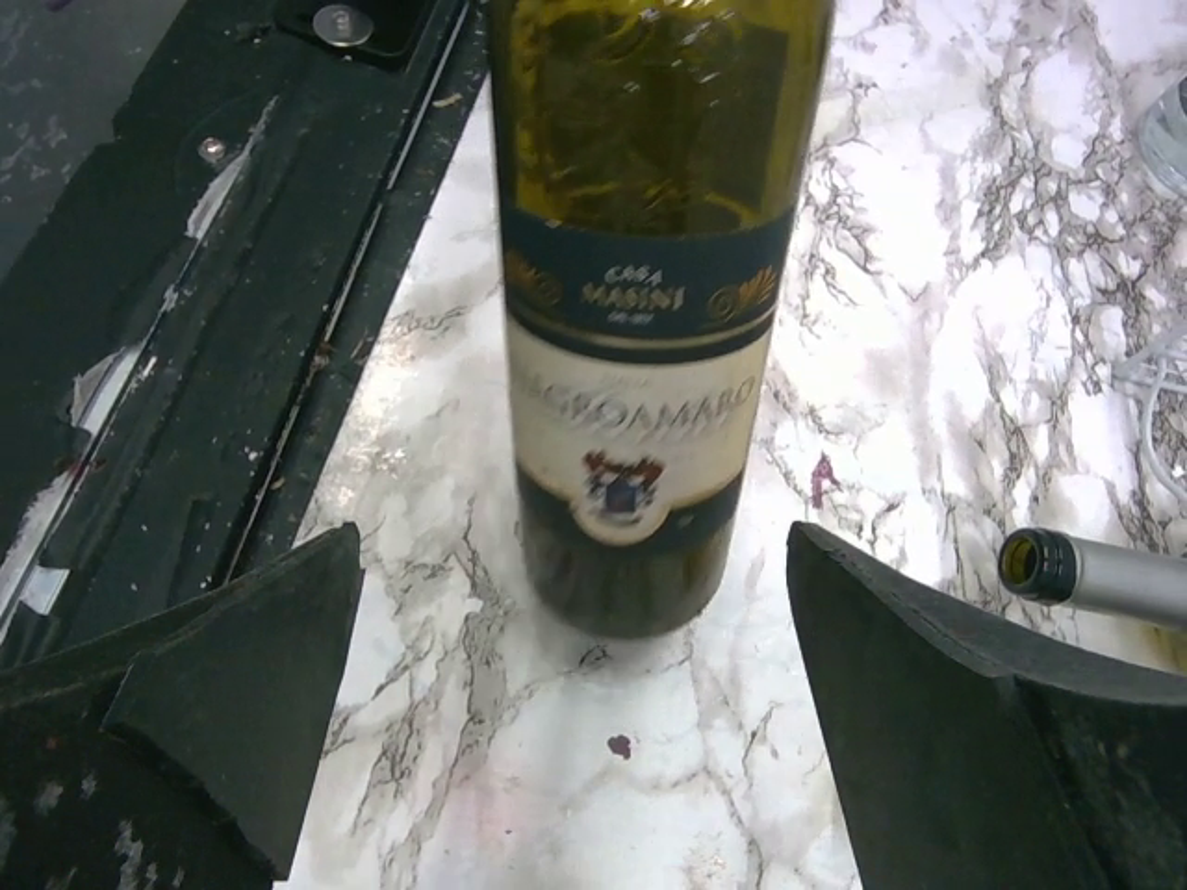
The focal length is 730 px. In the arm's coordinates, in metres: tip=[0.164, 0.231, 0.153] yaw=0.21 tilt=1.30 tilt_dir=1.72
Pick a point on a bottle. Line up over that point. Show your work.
Bottle: pixel (653, 119)
Going straight down, the gripper lands at: (510, 652)
Error right in the picture ≈ 0.008 m
Error up in the picture ≈ 0.070 m
Picture right, in the arm's axes = (cos(yaw), sin(yaw)) = (cos(0.21), sin(0.21)) = (0.978, 0.208)
Picture up, in the arm's axes = (-sin(yaw), cos(yaw)) = (-0.208, 0.978)
Move = error right × picture right + error up × picture up = 0.008 × (0.978, 0.208) + 0.070 × (-0.208, 0.978) = (-0.007, 0.070) m
Target = tip + move = (0.164, 0.231) + (-0.007, 0.070) = (0.157, 0.301) m
Distance to move = √((-0.007)² + 0.070²) = 0.070 m
Lined up before the move (within 0.02 m)? 0.070 ≥ 0.02, so no
